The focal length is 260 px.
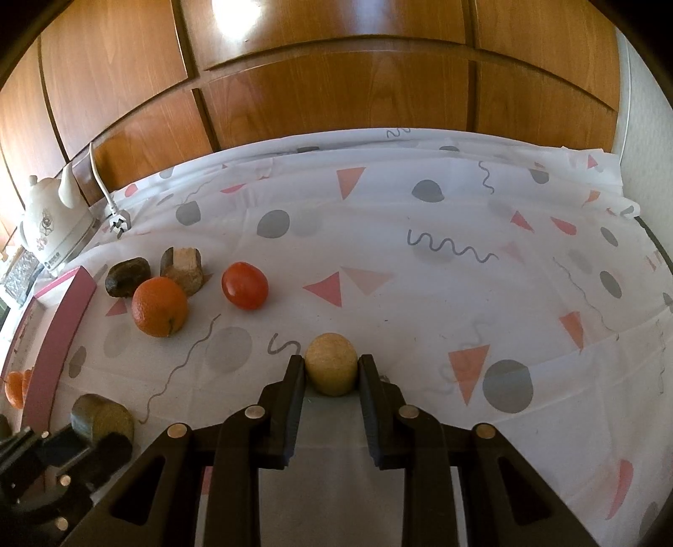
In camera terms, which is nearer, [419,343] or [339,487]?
[339,487]

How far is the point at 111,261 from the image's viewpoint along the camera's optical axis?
0.21 metres

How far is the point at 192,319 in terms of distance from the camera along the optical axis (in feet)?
0.51

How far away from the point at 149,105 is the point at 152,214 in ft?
0.64

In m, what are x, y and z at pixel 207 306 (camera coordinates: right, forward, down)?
(-0.083, 0.162, 0.009)

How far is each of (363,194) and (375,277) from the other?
0.09 m

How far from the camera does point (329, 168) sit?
210 millimetres

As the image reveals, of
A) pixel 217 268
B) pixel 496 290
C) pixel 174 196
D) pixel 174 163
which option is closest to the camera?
pixel 496 290

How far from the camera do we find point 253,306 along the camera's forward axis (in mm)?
148

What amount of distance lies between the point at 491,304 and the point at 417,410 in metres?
0.09

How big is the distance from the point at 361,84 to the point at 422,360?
13.25 inches

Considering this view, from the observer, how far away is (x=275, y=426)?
2.85 inches

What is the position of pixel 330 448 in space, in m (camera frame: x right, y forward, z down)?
(0.000, 0.098, 0.067)

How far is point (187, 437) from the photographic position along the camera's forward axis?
6.2 centimetres

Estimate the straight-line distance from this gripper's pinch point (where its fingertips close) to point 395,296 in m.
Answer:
0.05

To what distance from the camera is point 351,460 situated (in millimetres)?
93

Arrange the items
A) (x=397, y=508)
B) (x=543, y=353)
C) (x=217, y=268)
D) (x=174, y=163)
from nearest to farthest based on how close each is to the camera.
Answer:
(x=397, y=508) → (x=543, y=353) → (x=217, y=268) → (x=174, y=163)

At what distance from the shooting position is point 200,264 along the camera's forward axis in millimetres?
177

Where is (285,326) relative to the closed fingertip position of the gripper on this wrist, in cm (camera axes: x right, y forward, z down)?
(-2.6, 1.6, -1.7)

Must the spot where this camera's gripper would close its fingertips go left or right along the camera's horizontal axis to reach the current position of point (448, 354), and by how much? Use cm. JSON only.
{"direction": "right", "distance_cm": 5.9}

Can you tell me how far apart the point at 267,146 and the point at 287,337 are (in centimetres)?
28.8

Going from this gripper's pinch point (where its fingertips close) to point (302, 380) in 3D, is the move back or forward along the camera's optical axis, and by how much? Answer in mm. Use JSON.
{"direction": "back", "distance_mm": 24}

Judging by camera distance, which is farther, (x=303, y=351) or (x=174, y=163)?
(x=174, y=163)

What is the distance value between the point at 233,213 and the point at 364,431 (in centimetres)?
20.9

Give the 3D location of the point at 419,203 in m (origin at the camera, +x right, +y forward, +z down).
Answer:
(0.075, 0.201, -0.076)

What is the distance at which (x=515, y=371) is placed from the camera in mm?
104

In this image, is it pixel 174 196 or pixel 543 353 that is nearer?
pixel 543 353
